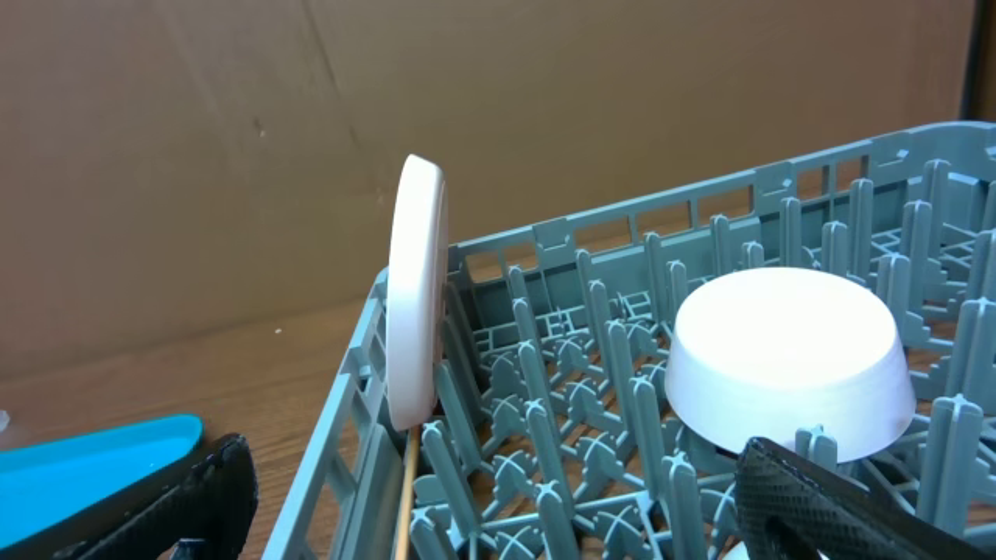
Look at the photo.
[INFO] the thin wooden stick at pixel (408, 498) distance (gripper tips): 9.3 inches
[INFO] jaw tips to the standing plate at pixel (416, 288) forward along the gripper's axis: 6.4 inches
[INFO] the standing plate at pixel (416, 288) left or right of hand: left
